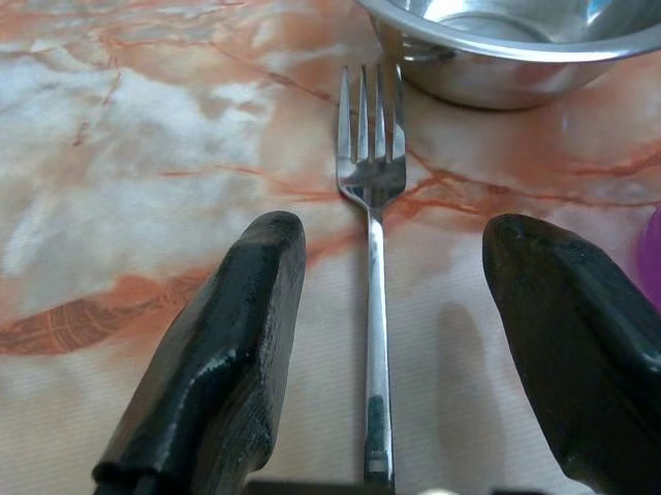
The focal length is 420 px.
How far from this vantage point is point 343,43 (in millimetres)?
196

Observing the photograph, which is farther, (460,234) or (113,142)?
(113,142)

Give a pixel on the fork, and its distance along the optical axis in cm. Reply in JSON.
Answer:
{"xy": [372, 258], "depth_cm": 12.5}

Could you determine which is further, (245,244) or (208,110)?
(208,110)

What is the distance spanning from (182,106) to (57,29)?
0.103 m

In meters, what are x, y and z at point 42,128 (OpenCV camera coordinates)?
(-0.118, -0.047, 0.170)

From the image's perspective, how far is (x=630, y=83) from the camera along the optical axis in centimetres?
17.0

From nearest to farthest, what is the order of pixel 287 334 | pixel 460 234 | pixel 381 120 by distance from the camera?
1. pixel 287 334
2. pixel 460 234
3. pixel 381 120

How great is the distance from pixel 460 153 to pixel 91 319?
0.134 m

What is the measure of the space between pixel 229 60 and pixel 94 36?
0.253 feet

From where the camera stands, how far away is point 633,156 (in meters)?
0.150

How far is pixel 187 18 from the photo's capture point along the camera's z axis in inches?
8.52

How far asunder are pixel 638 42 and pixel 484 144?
5.4 centimetres

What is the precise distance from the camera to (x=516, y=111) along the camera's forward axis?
16.0cm

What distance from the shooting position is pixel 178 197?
0.146 metres

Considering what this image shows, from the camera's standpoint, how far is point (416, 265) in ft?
0.412

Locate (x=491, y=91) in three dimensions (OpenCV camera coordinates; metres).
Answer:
(0.055, -0.051, 0.139)

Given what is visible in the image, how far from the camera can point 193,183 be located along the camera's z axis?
0.150 metres
